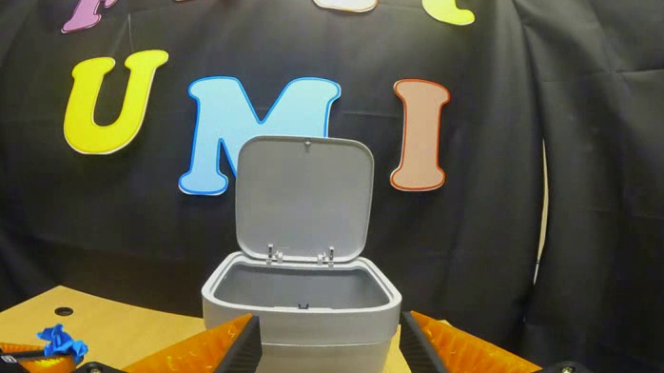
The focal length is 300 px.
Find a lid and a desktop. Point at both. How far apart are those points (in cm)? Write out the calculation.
Lid: at (304, 194), depth ≈ 42.7 cm
Desktop: at (118, 328), depth ≈ 50.5 cm
Offset in the image plane ≈ 58.3 cm
Depth offset = 50.5 - 42.7 = 7.8 cm
Straight-line distance = sqrt(offset in the image plane^2 + depth offset^2) = sqrt(58.3^2 + 7.8^2) = 58.8 cm
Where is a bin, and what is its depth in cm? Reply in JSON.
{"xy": [304, 352], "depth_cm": 25.8}
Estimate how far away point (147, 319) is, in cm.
59.8
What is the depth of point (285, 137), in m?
0.402
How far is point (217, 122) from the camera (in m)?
0.610
